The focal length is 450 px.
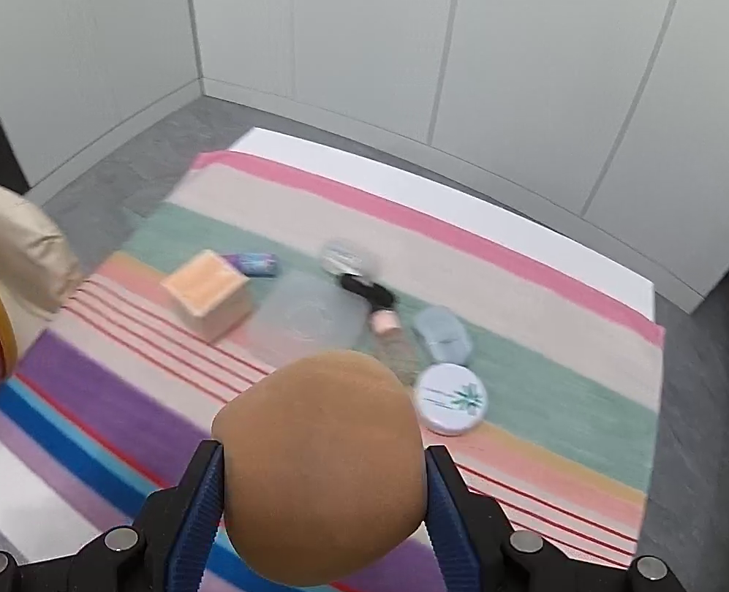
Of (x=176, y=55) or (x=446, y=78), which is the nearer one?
(x=446, y=78)

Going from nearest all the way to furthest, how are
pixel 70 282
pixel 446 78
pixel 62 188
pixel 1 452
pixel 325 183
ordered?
pixel 1 452
pixel 70 282
pixel 325 183
pixel 446 78
pixel 62 188

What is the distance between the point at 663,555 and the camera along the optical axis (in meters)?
0.667

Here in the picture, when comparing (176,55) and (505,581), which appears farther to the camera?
(176,55)

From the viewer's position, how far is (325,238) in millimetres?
439

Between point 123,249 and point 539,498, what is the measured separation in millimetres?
441

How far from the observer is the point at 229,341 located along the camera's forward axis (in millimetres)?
358

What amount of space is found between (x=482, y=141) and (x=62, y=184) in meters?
1.231

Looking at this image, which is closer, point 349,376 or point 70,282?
point 349,376

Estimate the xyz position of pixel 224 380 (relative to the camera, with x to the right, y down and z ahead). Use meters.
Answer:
(-0.109, 0.065, 0.336)

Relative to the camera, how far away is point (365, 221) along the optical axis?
46.0cm

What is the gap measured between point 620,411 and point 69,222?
4.297 feet

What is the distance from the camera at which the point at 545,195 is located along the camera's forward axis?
1.127m

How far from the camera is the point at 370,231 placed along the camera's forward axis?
451 mm

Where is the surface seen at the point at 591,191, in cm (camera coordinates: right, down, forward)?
(58.6, -27.7, 103.4)

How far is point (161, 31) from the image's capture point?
1.182 meters

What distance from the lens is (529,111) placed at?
38.87 inches

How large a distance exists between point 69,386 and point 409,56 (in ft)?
3.533

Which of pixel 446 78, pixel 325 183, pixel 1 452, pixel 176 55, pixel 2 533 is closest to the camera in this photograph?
pixel 2 533

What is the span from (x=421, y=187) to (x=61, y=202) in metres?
1.146

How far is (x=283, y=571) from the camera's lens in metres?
0.101

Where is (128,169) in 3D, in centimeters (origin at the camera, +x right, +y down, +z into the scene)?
(-70.7, -40.3, 120.7)

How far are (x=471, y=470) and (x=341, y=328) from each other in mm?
148
